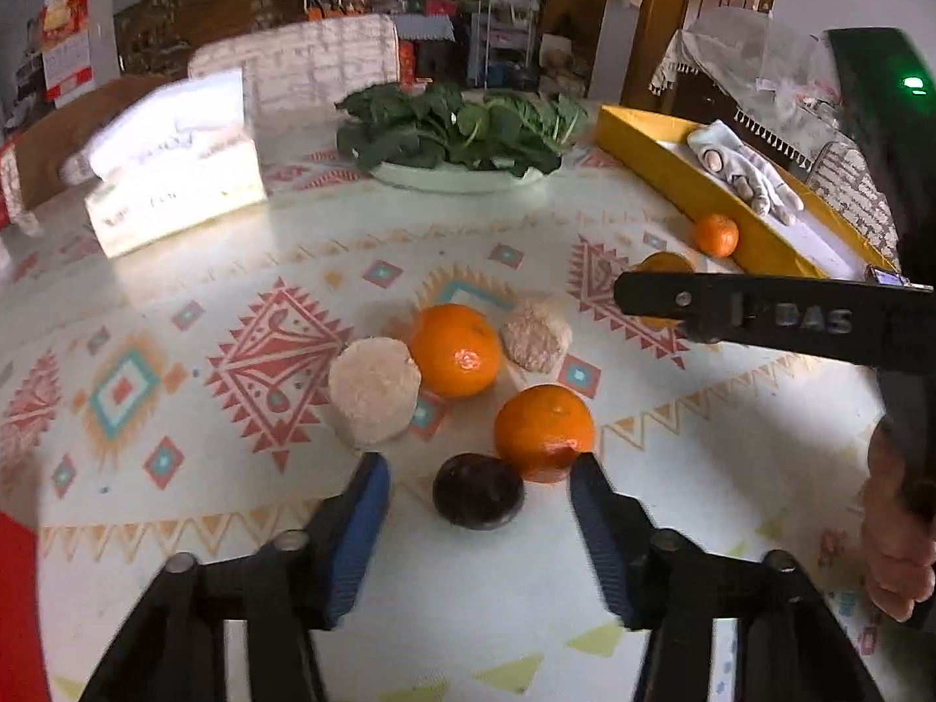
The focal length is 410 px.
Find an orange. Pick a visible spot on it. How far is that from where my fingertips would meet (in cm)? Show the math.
Where the fingertips would meet: at (479, 460), depth ≈ 13.1 cm
Orange: at (457, 353), depth ≈ 13.8 cm
Forward = object depth − fingertip depth = 13.8 − 13.1 = 0.7 cm
Right of the fingertips ≈ -0.7 cm
Down from the fingertips ≈ -3.6 cm
Straight-line distance = √(forward² + right² + down²) = √(0.7² + (-0.7)² + (-3.6)²) = 3.7 cm
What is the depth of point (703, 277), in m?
0.117
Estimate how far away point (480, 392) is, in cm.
16.4
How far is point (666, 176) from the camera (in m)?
0.298
